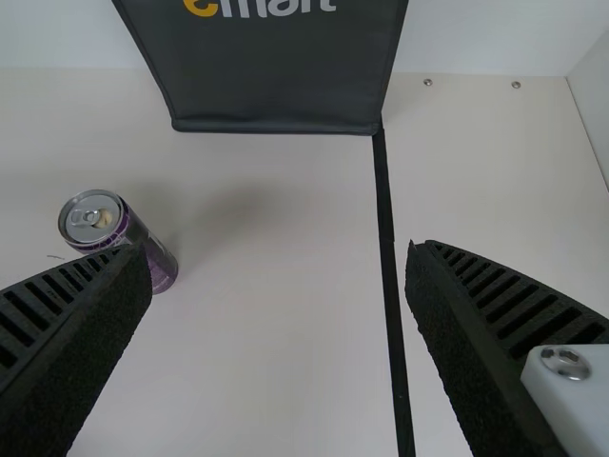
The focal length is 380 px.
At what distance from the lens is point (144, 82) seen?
581 mm

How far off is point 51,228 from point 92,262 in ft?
1.514

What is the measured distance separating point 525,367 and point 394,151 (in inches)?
19.39

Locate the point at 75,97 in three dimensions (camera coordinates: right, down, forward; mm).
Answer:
(-352, -200, 566)

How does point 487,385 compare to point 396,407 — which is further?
point 396,407

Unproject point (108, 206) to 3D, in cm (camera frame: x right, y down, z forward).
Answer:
(-16.9, -1.9, 31.9)

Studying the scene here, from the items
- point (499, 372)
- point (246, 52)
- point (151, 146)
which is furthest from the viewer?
point (151, 146)

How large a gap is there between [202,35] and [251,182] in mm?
184

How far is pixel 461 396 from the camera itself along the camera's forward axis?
7.9 cm

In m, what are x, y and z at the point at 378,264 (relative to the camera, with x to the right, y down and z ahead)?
(0.090, 0.044, 0.460)

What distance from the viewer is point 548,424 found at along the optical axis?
2.24 inches

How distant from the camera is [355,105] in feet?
1.641

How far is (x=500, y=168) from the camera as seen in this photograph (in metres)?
0.519

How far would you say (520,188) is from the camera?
50.7cm

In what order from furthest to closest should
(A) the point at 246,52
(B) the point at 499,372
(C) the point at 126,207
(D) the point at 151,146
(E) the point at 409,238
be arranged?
(D) the point at 151,146 → (E) the point at 409,238 → (A) the point at 246,52 → (C) the point at 126,207 → (B) the point at 499,372

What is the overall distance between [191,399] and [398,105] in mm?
483

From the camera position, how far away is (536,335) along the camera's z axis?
0.073 metres

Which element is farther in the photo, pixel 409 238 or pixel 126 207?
pixel 409 238

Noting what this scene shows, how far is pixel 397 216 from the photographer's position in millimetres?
487

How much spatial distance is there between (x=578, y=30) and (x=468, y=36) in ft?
0.493

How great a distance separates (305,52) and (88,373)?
415 mm

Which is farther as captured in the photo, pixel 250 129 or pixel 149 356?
pixel 250 129

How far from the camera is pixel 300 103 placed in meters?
0.498
